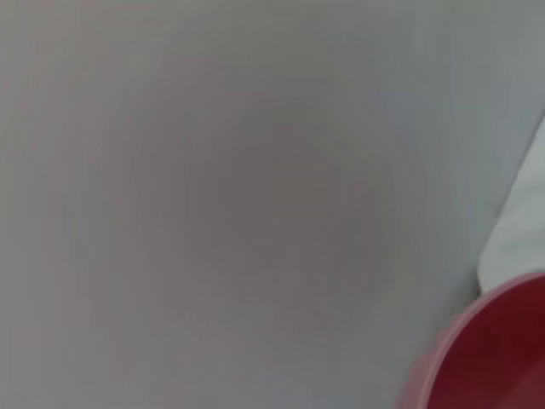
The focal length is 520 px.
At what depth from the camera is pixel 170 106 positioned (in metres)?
0.35

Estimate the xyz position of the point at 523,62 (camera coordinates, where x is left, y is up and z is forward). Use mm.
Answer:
(-259, 146, 530)

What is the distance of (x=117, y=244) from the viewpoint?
12.75 inches

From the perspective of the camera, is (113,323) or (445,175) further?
(445,175)

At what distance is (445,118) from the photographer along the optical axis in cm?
46.9

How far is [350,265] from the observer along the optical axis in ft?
1.33

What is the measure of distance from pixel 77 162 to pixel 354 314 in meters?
0.23

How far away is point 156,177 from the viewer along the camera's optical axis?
0.34 meters

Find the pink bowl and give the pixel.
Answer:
(494,349)

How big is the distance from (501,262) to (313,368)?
199 millimetres

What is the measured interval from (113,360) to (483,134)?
1.259 feet

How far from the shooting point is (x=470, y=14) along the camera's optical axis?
0.49 m

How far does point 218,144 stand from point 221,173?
0.02 meters

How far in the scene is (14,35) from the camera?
0.31 m

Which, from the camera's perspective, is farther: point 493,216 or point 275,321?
point 493,216

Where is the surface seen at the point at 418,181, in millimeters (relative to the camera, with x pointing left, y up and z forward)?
(-131, 22, 448)

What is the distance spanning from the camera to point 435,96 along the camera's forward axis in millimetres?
462
